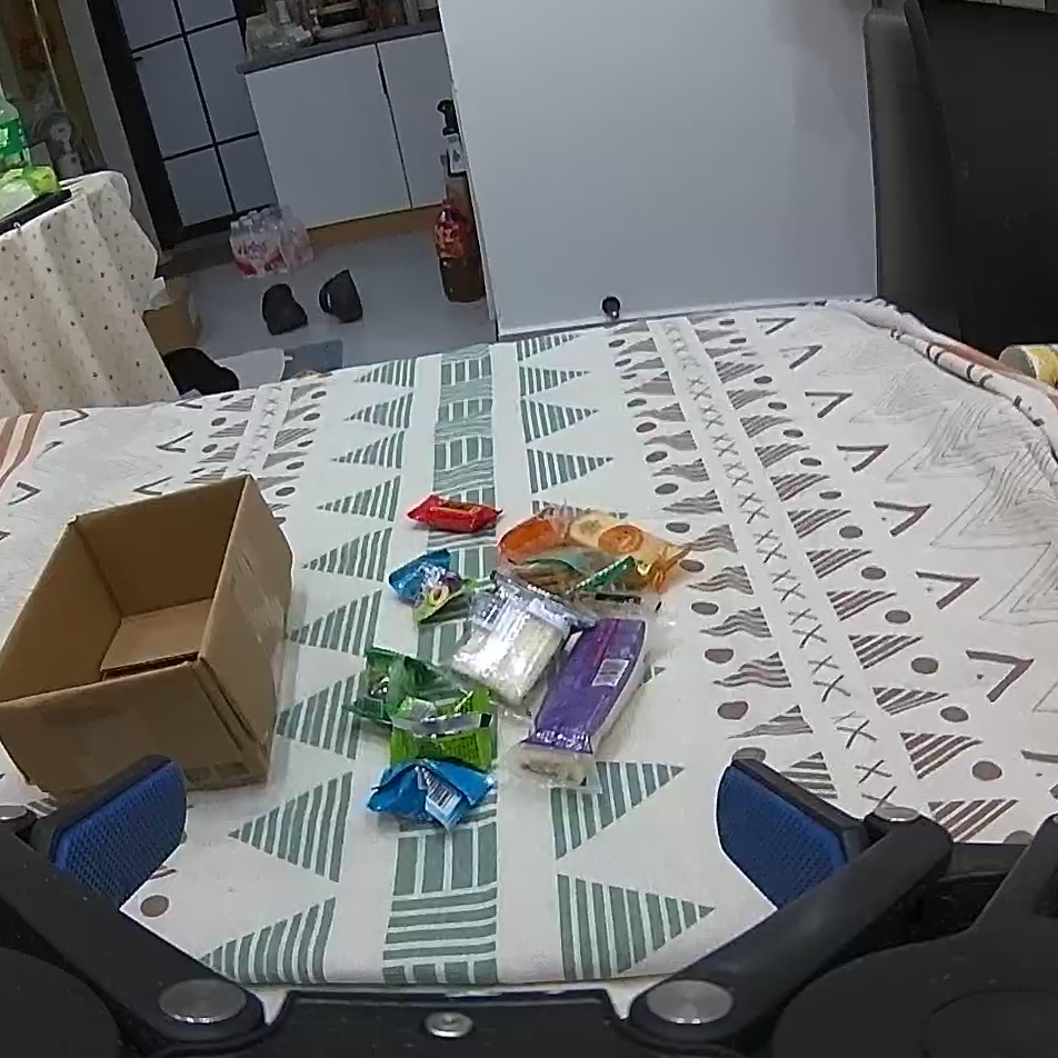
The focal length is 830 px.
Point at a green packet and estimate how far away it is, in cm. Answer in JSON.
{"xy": [433, 715], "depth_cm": 44.8}
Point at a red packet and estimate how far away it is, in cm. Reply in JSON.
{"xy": [446, 515], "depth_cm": 62.9}
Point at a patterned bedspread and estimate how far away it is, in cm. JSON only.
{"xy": [909, 609], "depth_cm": 45.6}
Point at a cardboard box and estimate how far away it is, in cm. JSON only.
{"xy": [143, 645], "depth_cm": 57.4}
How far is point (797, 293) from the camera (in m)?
1.70
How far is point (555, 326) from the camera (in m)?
1.80
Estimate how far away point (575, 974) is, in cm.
33.2
